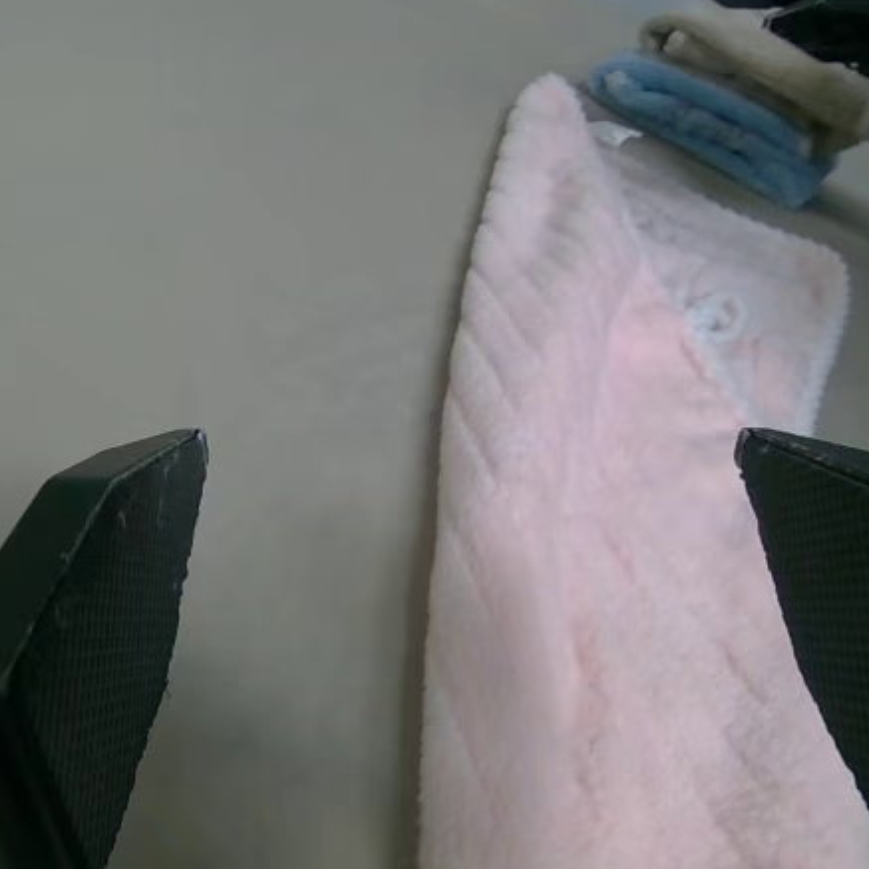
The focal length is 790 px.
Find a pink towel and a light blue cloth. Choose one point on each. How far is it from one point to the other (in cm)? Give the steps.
Pink towel: at (621, 714), depth ~ 17.1 cm
Light blue cloth: at (665, 102), depth ~ 45.1 cm
Difference across the image ~ 26.2 cm
Depth difference = 45.1 - 17.1 = 28.0 cm
Distance = sqrt(difference across the image**2 + depth difference**2) = sqrt(26.2**2 + 28.0**2) = 38.3 cm
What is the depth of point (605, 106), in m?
0.49
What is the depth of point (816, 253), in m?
0.41
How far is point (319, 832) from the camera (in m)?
0.14
